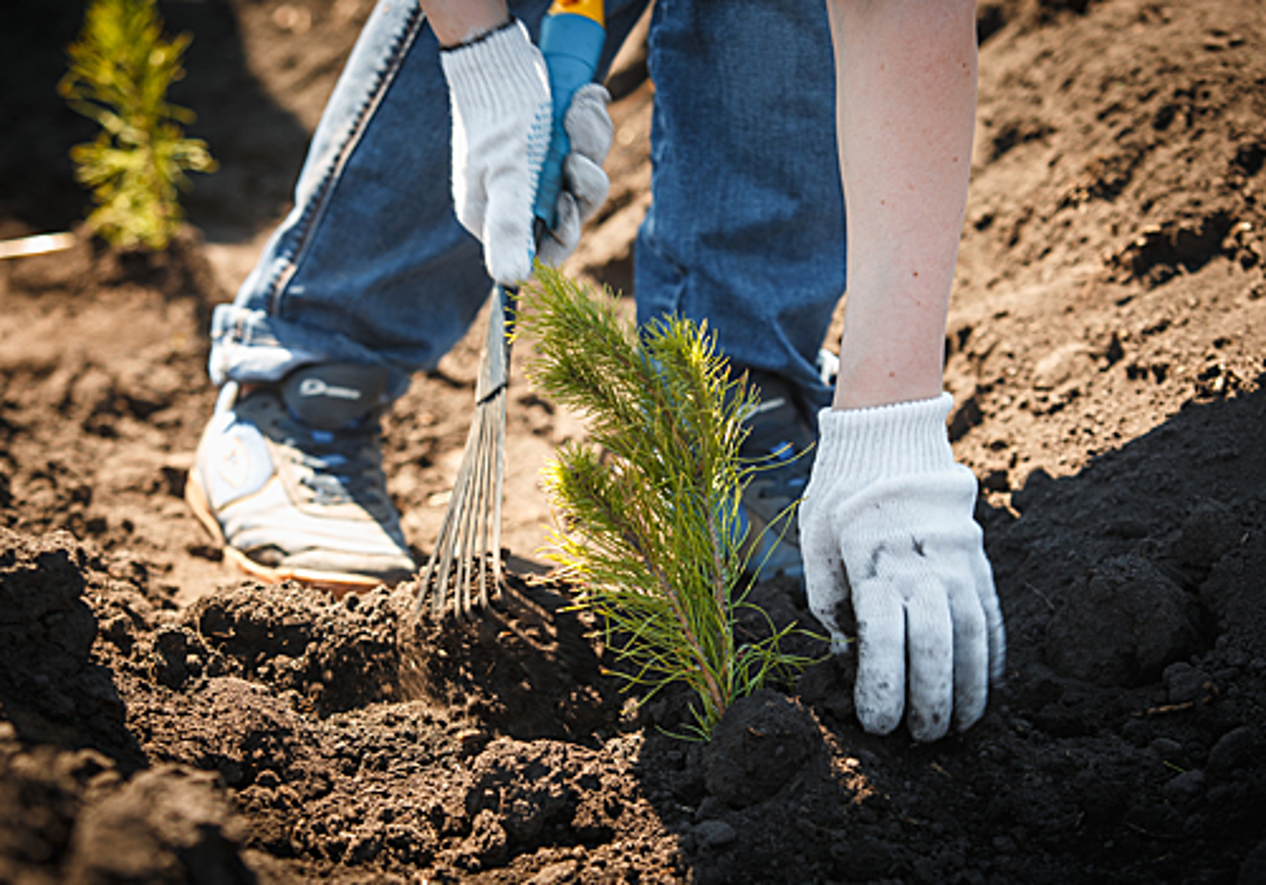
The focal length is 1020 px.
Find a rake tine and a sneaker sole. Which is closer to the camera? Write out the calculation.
Rake tine: pixel (476, 489), depth ~ 64.0 cm
Sneaker sole: pixel (261, 570), depth ~ 79.7 cm
Depths: 64.0 < 79.7
Closer to the camera: rake tine
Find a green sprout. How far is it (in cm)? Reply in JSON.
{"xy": [653, 494], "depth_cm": 53.7}
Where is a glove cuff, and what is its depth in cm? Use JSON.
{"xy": [885, 441], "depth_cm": 56.6}
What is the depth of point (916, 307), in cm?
56.3
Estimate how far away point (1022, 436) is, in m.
0.832
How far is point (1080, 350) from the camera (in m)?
0.859
